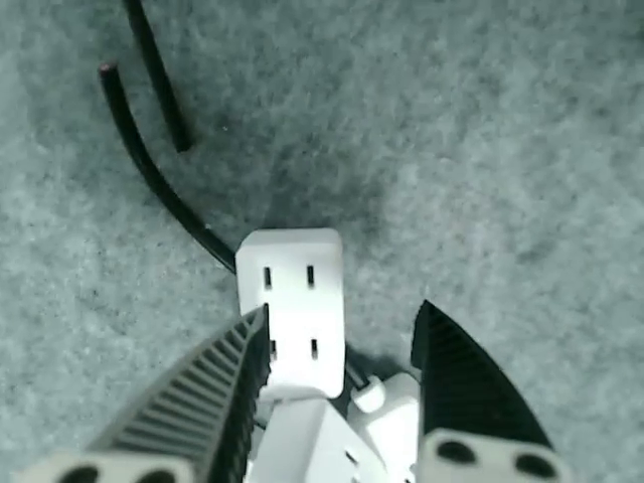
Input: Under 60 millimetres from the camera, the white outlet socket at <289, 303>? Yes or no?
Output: no
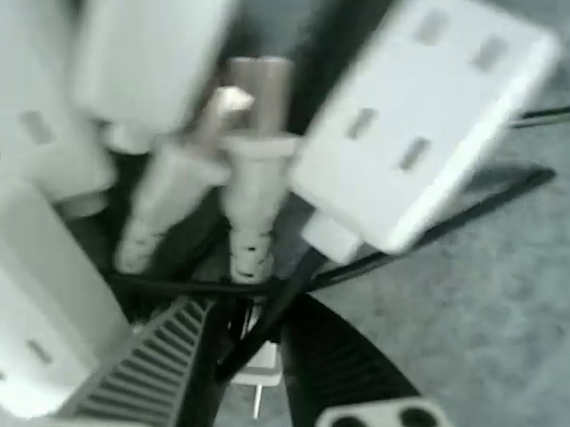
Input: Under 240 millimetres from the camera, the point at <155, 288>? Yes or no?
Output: yes
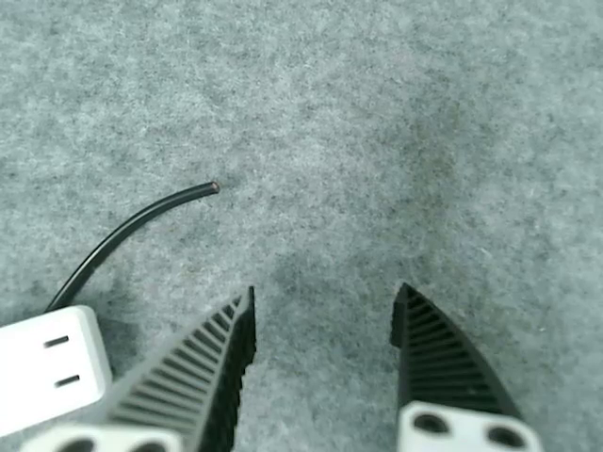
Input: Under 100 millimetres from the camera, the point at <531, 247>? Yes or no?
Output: no
